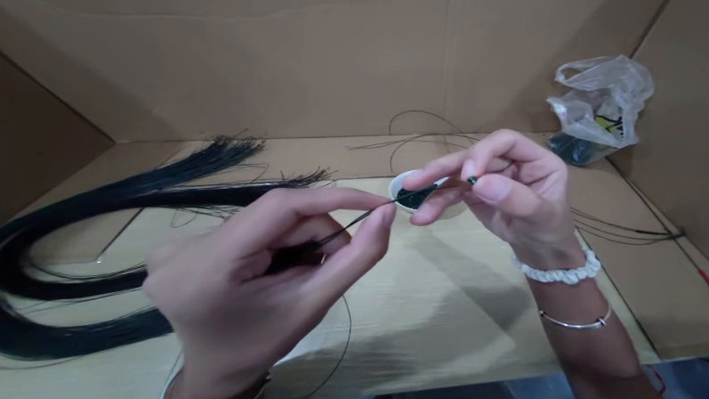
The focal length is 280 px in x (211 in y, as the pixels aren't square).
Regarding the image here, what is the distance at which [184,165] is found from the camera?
25.38 inches

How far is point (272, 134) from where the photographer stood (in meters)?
0.654

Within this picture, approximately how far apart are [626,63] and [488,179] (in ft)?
1.688

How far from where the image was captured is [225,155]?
0.657 meters

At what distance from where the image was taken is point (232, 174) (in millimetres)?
611

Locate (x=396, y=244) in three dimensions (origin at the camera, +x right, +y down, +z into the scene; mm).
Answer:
(68, 92, 449)

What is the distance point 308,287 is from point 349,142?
0.563 m

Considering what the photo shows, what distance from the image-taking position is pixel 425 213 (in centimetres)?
12.8

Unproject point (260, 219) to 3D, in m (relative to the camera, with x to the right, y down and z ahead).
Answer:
(-0.030, 0.008, 0.112)

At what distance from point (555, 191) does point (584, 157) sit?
480mm

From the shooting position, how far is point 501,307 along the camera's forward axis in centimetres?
35.3

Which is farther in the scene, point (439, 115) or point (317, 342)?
point (439, 115)

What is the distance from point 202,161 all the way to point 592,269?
0.687m

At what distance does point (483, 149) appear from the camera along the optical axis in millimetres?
120

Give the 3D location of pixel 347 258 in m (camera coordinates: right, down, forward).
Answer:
(-0.001, 0.032, 0.125)

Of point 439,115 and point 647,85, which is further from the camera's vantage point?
point 439,115

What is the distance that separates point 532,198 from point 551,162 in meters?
0.045

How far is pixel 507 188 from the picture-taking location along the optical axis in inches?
4.44

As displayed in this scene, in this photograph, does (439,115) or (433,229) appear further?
(439,115)

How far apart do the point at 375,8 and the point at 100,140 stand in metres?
0.714

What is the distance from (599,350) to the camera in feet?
0.715
